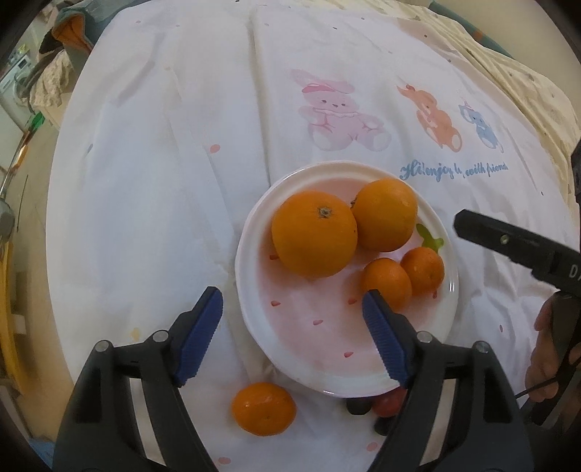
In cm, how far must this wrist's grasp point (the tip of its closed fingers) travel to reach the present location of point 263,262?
4.0

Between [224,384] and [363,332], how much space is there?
116 millimetres

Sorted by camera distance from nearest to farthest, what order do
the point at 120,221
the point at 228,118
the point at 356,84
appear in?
the point at 120,221
the point at 228,118
the point at 356,84

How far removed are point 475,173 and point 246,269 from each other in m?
0.332

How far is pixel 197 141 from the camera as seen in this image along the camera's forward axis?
19.0 cm

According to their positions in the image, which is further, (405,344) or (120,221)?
(120,221)

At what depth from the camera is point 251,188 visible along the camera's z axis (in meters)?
0.186

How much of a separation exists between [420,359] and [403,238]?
113mm

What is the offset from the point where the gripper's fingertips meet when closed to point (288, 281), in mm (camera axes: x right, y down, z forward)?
(-2, 2, 40)

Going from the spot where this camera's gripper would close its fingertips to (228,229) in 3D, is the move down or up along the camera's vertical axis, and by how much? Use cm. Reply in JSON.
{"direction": "up", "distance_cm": 3.7}

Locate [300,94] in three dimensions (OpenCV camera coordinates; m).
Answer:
(0.011, -0.172, 0.240)

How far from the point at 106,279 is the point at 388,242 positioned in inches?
8.74

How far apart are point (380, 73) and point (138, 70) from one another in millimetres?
370

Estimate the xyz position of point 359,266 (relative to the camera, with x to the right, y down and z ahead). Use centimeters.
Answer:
(5.8, 2.9, 18.5)

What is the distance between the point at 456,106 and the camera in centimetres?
28.8

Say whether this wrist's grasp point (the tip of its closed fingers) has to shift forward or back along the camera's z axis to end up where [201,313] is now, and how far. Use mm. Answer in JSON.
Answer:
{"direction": "back", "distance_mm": 41}

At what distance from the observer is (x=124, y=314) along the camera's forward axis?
0.124 m

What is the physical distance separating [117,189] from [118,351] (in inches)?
5.97

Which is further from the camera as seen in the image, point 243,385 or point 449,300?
point 449,300

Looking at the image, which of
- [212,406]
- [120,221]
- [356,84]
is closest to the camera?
[212,406]

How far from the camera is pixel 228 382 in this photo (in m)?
0.131

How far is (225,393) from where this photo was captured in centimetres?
12.7

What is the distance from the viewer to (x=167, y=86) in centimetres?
20.8

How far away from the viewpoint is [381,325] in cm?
8.9

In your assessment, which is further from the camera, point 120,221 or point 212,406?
point 120,221

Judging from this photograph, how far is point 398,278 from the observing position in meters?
0.147

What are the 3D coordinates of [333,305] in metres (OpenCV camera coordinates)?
(0.033, 0.059, 0.172)
